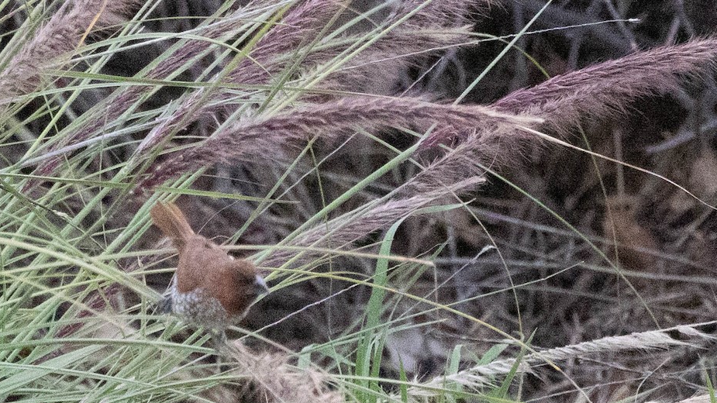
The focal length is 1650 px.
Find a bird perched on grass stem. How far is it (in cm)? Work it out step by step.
Position in the image: (205, 276)
Opposite edges: (155, 204), (237, 322)
Size in pixels = √((237 − 155)² + (322 − 204)²) = 144 px
Physical size ≈ 10.4 cm
Distance = focal length × physical size ÷ size in pixels = 1650 × 10.4 ÷ 144 = 119.2 cm
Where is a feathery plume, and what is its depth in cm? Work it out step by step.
Position in the image: (323, 126)
Opposite edges: (153, 168), (536, 121)
Size in pixels = √((536 − 153)² + (168 − 121)²) = 386 px
Physical size ≈ 23.9 cm
Distance = focal length × physical size ÷ size in pixels = 1650 × 23.9 ÷ 386 = 102.2 cm
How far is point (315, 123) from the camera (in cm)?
101.6
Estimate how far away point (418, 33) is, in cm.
122.2
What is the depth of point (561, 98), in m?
1.184
